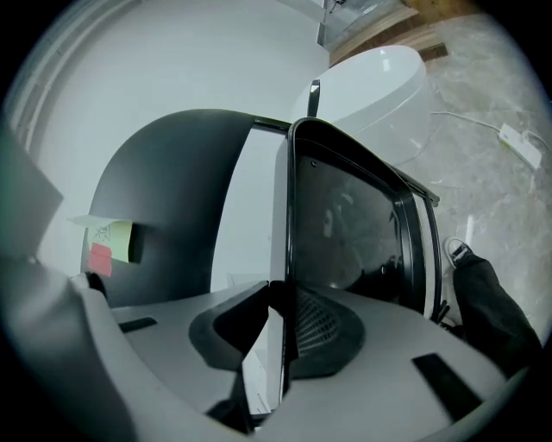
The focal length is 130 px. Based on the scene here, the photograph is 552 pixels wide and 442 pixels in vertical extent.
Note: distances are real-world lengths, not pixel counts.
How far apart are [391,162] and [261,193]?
784 mm

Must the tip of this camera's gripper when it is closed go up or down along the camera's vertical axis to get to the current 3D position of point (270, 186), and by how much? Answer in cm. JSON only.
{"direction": "up", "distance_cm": 24.1}

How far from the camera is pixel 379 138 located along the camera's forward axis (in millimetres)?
406

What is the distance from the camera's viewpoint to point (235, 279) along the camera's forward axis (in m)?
0.484

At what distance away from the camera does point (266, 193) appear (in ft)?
2.574

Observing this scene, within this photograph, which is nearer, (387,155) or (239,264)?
(387,155)

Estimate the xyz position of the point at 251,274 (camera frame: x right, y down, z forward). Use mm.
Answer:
(-108, 255, 544)

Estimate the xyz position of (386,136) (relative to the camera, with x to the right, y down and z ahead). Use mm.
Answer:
(450, -327, 382)

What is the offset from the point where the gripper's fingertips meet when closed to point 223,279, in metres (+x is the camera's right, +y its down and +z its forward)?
(-0.324, 0.341, 0.647)

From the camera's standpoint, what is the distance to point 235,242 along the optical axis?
0.753 m

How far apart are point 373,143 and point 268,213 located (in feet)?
2.185

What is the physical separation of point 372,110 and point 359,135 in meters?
0.129

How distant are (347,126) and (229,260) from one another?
90.0 cm

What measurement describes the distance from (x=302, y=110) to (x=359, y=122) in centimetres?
34.4

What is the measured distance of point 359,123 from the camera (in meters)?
0.372

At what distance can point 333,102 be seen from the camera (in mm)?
416

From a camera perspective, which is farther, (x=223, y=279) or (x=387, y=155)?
(x=223, y=279)

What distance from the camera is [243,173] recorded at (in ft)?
2.351

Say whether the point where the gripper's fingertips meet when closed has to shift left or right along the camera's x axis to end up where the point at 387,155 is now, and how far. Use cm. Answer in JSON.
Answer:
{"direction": "right", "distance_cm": 57.8}

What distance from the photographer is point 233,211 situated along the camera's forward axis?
28.57 inches

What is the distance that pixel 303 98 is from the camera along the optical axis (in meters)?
0.587

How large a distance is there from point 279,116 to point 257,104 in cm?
15.9

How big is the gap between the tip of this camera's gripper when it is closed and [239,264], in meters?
0.755

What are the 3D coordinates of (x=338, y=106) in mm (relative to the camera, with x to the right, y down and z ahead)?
(247, -438, 393)
